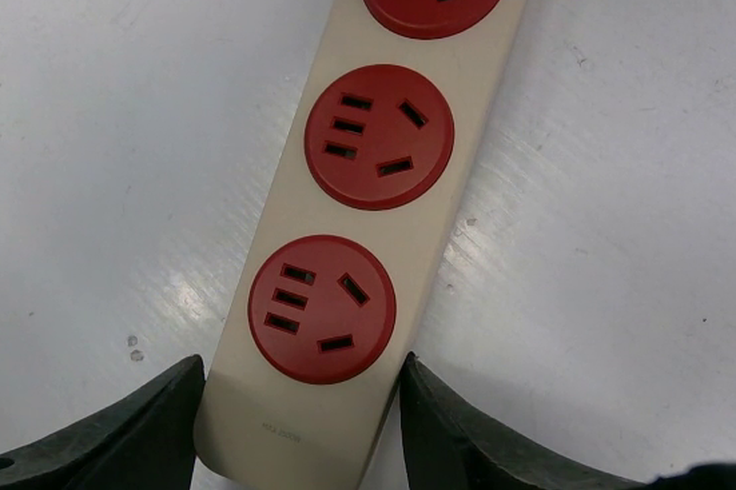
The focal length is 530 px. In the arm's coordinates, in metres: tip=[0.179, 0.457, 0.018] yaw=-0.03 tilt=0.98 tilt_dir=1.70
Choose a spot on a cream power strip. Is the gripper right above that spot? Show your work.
Cream power strip: pixel (378, 156)
Where the gripper would land: (300, 373)
Error right in the image ≈ 0.025 m
Error up in the image ≈ 0.053 m
Image right, in the arm's axes = (cos(yaw), sin(yaw)) = (cos(-0.03), sin(-0.03)) = (1.000, -0.030)
Image up, in the arm's axes = (-sin(yaw), cos(yaw)) = (0.030, 1.000)
Move = error right × image right + error up × image up = 0.025 × (1.000, -0.030) + 0.053 × (0.030, 1.000) = (0.027, 0.052) m
Goal = tip + move = (0.179, 0.457) + (0.027, 0.052) = (0.206, 0.509) m
Distance to move = √(0.027² + 0.052²) = 0.059 m
Lined up (within 0.02 m)? 0.059 ≥ 0.02, so no
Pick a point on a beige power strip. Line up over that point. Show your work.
Beige power strip: pixel (295, 438)
Where the gripper would land: (300, 373)
Error right in the image ≈ 0.004 m
Error up in the image ≈ -0.015 m
Image right, in the arm's axes = (cos(yaw), sin(yaw)) = (cos(-0.03), sin(-0.03)) = (1.000, -0.030)
Image up, in the arm's axes = (-sin(yaw), cos(yaw)) = (0.030, 1.000)
Move = error right × image right + error up × image up = 0.004 × (1.000, -0.030) + (-0.015) × (0.030, 1.000) = (0.004, -0.015) m
Goal = tip + move = (0.179, 0.457) + (0.004, -0.015) = (0.183, 0.442) m
Distance to move = √(0.004² + (-0.015)²) = 0.016 m
Lined up before the move (within 0.02 m)? 0.016 < 0.02, so yes
